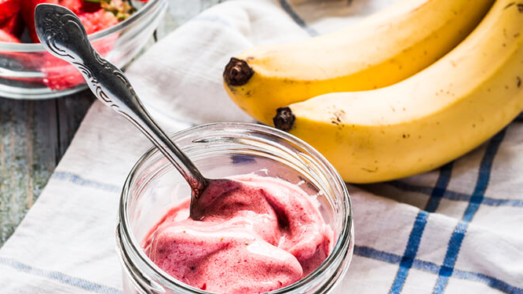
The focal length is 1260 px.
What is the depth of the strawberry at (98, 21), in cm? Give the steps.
Edges: (82, 25), (113, 14)
Physical size ~ 1.9 cm
Size in pixels = sqrt((113 - 82)**2 + (25 - 14)**2) = 33 px
Depth = focal length * physical size / size in pixels = 1260 * 1.9 / 33 = 72.5 cm
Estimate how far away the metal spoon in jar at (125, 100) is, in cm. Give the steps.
Edges: (35, 13), (217, 205)
Physical size ~ 11.3 cm
Size in pixels = sqrt((217 - 35)**2 + (205 - 13)**2) = 265 px
Depth = focal length * physical size / size in pixels = 1260 * 11.3 / 265 = 53.7 cm
